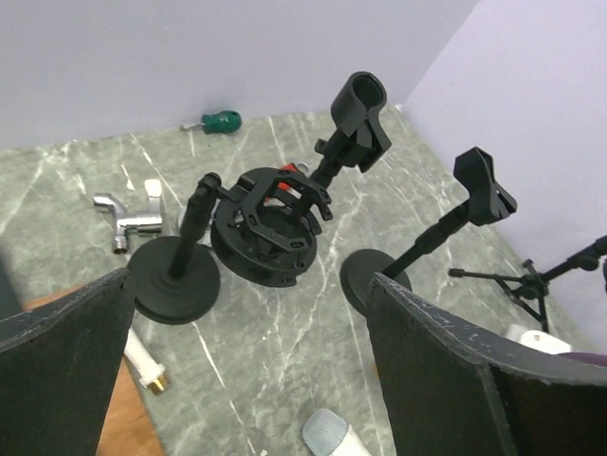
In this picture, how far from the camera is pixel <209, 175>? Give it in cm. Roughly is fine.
34 centimeters
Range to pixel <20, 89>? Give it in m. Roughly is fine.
0.43 meters
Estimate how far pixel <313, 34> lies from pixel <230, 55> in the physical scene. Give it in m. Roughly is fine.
0.14 meters
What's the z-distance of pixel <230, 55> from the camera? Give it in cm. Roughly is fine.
56 centimeters
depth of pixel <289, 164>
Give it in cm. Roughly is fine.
65 centimeters
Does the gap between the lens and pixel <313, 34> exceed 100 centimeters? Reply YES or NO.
NO
